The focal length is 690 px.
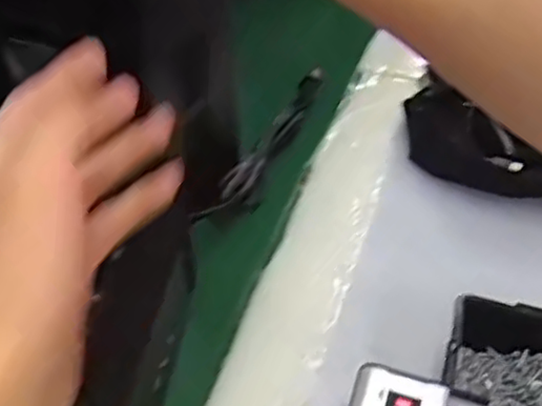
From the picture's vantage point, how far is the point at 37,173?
209 millimetres

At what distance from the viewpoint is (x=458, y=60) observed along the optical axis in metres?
0.277

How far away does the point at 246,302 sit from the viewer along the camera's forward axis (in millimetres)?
531

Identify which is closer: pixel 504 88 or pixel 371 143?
pixel 504 88

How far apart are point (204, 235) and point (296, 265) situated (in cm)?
8.0

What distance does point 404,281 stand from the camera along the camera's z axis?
0.555 metres

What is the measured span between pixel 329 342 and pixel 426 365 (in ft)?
0.236

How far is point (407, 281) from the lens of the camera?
0.555 metres

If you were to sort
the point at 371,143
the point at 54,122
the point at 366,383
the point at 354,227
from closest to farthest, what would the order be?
the point at 54,122 → the point at 366,383 → the point at 354,227 → the point at 371,143

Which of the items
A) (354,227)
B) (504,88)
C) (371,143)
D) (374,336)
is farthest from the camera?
(371,143)

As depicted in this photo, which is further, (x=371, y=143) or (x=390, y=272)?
(x=371, y=143)

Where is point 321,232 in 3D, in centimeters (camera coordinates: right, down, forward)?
(4.3, 2.6, 59.0)

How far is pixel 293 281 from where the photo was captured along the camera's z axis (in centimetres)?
55.5

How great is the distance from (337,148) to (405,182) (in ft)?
0.242

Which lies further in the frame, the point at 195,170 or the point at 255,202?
the point at 255,202

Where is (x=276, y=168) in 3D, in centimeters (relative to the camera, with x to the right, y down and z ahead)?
(0.5, -3.2, 65.4)

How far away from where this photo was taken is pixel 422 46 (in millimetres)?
287

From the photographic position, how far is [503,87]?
269mm

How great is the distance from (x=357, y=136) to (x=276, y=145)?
0.078 m

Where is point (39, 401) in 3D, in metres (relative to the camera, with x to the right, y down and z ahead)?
(-0.068, 0.058, 0.196)

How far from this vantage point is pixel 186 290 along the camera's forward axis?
0.518 m

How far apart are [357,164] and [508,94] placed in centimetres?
36.8
